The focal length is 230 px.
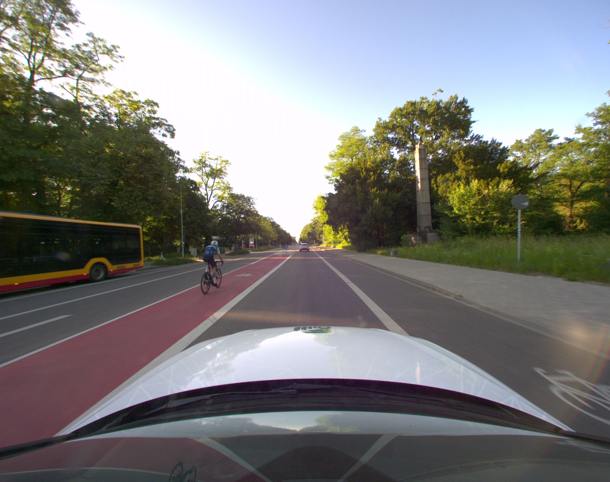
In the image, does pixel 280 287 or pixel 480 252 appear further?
pixel 480 252

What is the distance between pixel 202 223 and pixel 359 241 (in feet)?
85.5

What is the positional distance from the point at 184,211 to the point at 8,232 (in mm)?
29844

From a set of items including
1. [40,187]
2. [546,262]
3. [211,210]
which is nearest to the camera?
[546,262]

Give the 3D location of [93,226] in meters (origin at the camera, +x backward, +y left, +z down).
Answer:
(-12.04, 11.40, -0.70)

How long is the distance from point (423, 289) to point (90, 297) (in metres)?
10.9

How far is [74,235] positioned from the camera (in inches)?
445

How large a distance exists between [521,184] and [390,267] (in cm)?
2058

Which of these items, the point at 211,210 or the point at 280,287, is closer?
the point at 280,287

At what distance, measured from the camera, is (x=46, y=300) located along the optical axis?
7.66 metres

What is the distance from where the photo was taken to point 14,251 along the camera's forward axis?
10511 mm

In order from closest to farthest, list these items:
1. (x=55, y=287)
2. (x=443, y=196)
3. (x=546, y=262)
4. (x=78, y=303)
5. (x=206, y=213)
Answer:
(x=78, y=303), (x=546, y=262), (x=55, y=287), (x=443, y=196), (x=206, y=213)

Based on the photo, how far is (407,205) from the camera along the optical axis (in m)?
27.1

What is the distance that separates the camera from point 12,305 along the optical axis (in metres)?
7.11

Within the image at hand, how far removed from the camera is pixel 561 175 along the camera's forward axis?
117 ft

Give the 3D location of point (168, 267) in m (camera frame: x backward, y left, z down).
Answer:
(-19.83, 12.22, 2.41)

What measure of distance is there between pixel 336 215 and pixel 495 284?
1964cm

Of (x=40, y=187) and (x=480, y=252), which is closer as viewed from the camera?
(x=480, y=252)

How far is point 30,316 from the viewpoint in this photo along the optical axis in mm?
5471

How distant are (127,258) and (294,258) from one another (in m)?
13.0

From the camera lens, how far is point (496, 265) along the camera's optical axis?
31.8ft

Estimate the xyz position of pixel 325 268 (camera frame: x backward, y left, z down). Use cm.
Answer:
(-1306, -95, 165)

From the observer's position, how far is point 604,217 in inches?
878
